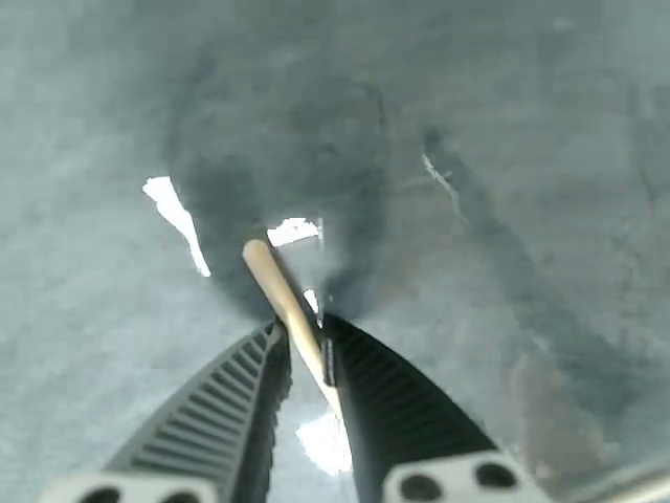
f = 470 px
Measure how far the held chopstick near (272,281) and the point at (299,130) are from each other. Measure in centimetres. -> 3.8cm.
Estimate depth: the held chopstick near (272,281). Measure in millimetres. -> 114mm.
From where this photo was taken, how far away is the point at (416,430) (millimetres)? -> 87mm.
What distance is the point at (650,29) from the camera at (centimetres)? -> 9.0cm.
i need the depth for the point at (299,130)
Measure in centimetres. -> 9.4cm.
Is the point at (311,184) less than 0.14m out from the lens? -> Yes.
